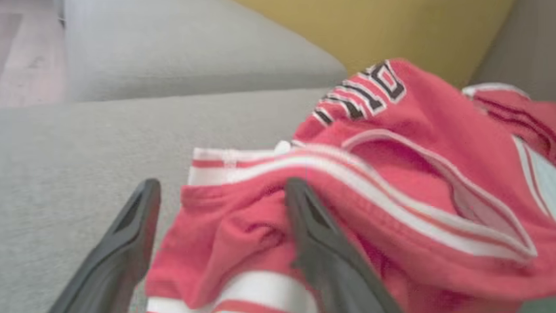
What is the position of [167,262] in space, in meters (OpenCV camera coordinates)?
(-0.050, 0.049, 0.140)

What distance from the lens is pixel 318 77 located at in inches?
26.67

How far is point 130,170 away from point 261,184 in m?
0.14

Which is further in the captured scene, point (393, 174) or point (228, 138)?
point (228, 138)

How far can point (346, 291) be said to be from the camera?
71 millimetres

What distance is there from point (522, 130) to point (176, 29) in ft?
1.86

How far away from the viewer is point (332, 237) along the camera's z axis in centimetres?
8.3

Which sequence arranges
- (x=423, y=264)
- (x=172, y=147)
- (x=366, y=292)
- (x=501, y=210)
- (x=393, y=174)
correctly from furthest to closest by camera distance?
(x=172, y=147), (x=393, y=174), (x=501, y=210), (x=423, y=264), (x=366, y=292)

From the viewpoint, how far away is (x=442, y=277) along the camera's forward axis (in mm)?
130

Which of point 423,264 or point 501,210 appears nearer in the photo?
point 423,264

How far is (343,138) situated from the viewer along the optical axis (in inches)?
8.39

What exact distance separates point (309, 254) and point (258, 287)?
0.072ft

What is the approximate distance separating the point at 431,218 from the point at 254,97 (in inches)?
11.20

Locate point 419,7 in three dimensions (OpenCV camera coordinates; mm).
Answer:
(271, -290, 676)

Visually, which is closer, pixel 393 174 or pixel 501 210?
pixel 501 210

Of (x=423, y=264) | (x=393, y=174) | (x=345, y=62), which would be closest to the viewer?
(x=423, y=264)

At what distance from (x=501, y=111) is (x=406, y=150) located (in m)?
0.29

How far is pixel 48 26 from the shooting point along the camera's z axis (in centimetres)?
155.8

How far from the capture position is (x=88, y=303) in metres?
0.06

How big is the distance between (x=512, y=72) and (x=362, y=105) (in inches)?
31.17

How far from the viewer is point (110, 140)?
0.25 m

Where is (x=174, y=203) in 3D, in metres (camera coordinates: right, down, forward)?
(-0.067, 0.030, 0.199)

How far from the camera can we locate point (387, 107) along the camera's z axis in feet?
0.76
